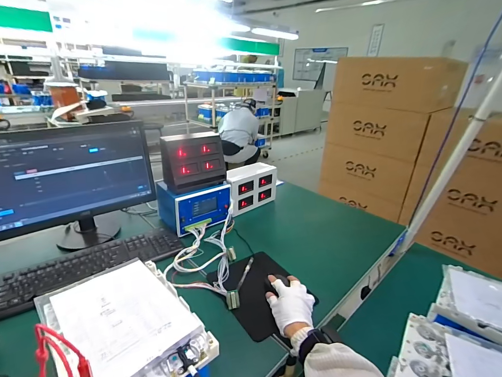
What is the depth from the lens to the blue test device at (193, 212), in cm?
94.7
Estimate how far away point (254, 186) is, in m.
1.022
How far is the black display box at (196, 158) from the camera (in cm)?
88.0
